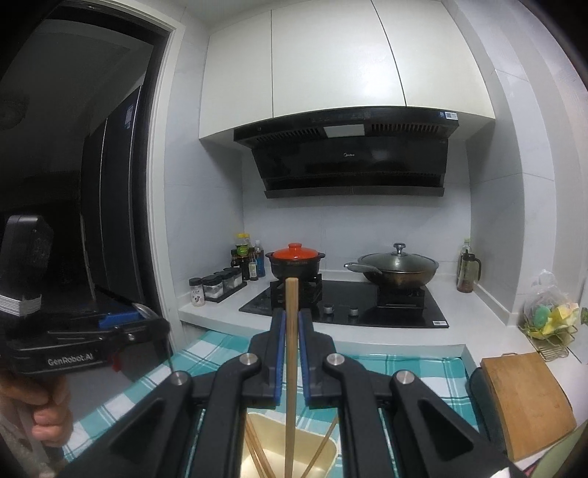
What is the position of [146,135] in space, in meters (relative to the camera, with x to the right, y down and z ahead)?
(-0.544, -0.449, 0.640)

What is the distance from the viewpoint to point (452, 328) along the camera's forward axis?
54.7 cm

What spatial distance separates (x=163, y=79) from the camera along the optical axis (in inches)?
23.32

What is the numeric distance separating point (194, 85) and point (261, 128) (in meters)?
0.46

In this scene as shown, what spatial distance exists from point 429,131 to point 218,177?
0.97m

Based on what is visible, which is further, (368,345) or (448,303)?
(448,303)

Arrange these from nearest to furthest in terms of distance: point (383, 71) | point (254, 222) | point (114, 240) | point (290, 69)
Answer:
point (383, 71), point (290, 69), point (114, 240), point (254, 222)

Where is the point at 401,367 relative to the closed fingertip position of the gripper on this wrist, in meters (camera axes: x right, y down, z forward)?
(0.299, 0.269, 0.370)

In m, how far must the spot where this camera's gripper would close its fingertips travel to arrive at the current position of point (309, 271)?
0.76

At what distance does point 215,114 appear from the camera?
821 mm

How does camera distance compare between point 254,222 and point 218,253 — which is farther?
point 254,222

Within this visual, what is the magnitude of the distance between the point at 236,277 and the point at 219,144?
0.68 meters

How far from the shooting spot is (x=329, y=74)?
2.064ft

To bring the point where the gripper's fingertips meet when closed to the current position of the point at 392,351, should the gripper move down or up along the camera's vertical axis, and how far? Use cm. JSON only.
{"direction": "down", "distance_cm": 23.3}

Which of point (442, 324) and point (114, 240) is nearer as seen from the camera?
point (442, 324)

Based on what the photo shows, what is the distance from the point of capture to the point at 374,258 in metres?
0.81

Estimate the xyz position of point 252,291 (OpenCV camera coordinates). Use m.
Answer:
(-0.173, 0.171, 1.024)

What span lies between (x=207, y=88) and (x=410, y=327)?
1.29m

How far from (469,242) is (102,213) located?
1.89 meters

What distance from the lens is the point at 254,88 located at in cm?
73.7

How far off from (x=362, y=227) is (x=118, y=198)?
118.4 cm

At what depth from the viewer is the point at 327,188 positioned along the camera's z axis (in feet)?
3.36

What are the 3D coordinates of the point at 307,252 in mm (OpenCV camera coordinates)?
(68, -8, 910)

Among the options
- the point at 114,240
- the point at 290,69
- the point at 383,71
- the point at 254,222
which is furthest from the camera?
the point at 254,222

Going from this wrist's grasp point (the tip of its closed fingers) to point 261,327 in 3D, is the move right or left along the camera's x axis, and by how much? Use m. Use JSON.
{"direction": "left", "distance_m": 0.093}

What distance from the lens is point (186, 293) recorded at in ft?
2.84

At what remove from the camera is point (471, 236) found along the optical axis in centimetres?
84.4
